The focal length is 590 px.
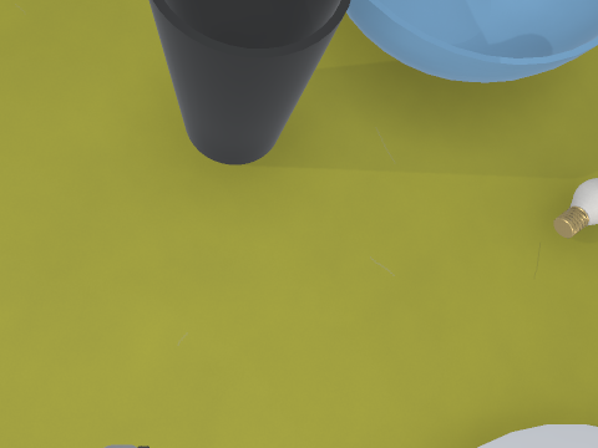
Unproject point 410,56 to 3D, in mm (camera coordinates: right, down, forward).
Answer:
(49, -73, 257)

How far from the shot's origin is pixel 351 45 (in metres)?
0.308

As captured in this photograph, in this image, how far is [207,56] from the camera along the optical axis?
178mm

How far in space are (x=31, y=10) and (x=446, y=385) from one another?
10.26 inches

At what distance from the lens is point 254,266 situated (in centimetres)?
26.7

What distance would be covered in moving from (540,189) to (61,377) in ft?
0.791

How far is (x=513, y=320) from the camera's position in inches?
10.99

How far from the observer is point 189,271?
262mm

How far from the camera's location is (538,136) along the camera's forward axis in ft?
1.017

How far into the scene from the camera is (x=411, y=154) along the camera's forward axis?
295 mm

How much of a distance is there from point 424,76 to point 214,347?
0.571 feet

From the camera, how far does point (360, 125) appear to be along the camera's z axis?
295mm

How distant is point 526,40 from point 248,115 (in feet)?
0.571

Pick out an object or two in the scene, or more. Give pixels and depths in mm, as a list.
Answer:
- cup [242,81]: 189 mm
- bulb [591,207]: 281 mm

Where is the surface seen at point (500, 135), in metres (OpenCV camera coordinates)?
(0.105, -0.047, 0.307)
